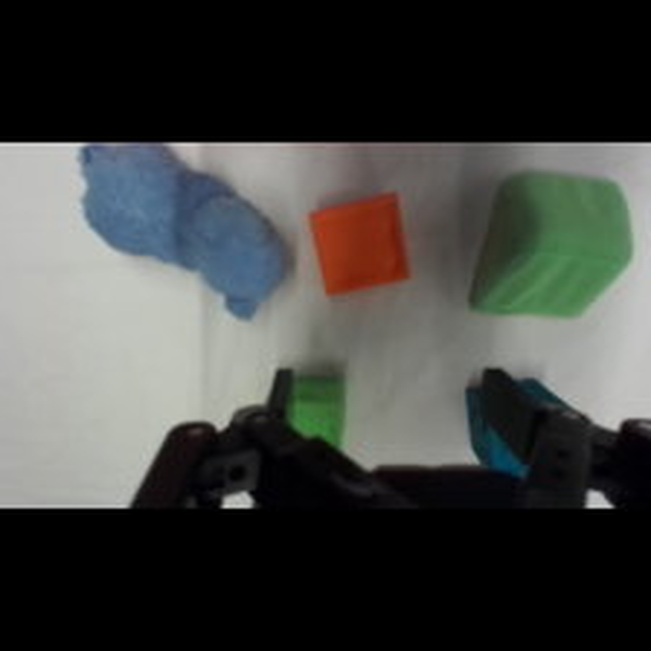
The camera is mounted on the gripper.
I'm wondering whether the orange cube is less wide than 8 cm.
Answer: yes
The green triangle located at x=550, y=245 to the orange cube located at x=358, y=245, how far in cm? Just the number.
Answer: 11.7
